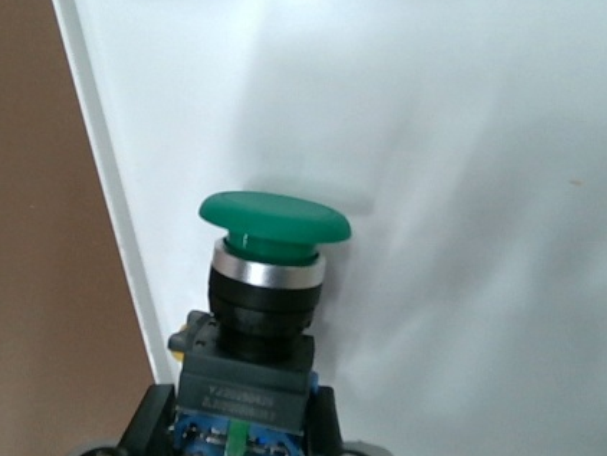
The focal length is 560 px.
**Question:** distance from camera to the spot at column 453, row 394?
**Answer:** 18.6 cm

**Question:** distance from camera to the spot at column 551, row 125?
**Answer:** 14.7 cm

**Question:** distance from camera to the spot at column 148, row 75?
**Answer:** 18.5 cm

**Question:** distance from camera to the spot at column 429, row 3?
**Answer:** 14.7 cm

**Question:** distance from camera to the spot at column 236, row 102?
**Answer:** 17.6 cm

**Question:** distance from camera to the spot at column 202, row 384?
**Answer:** 14.2 cm

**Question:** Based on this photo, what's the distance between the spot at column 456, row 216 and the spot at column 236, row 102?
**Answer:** 7.6 cm

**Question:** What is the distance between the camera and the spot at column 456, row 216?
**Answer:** 16.4 cm

